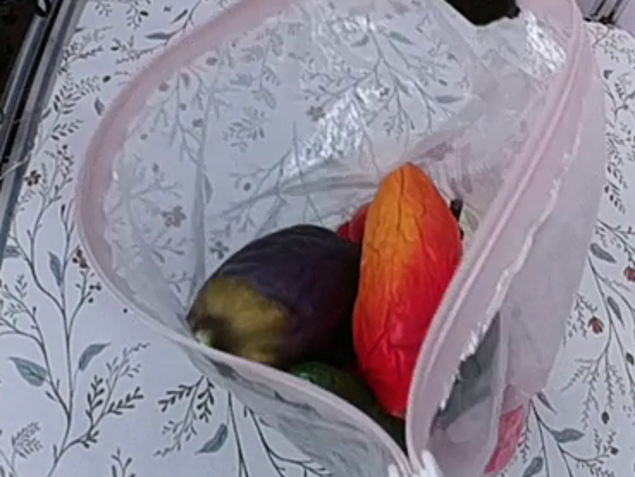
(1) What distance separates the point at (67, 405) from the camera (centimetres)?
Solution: About 35.7 centimetres from the camera.
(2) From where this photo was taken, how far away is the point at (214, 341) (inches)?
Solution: The camera is 7.7 inches from the point at (214, 341).
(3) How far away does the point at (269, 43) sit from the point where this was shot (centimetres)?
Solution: Its depth is about 20.0 centimetres.
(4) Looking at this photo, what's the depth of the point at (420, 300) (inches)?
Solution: Looks like 8.7 inches.
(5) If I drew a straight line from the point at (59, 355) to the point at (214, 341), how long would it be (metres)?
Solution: Best guess: 0.235 metres.
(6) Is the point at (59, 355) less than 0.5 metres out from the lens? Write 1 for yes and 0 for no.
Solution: 1
